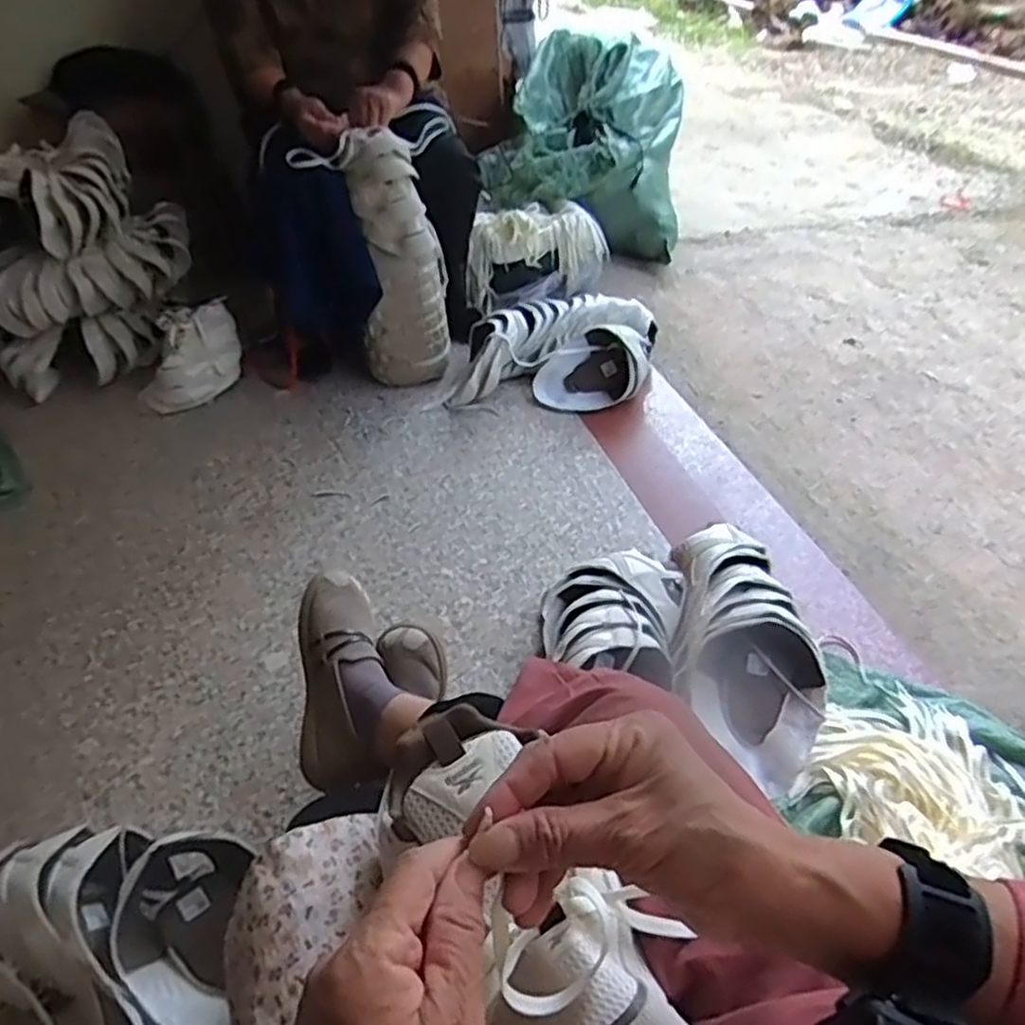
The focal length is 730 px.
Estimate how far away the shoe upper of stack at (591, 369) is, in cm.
143.0
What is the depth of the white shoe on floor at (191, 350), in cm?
148.7
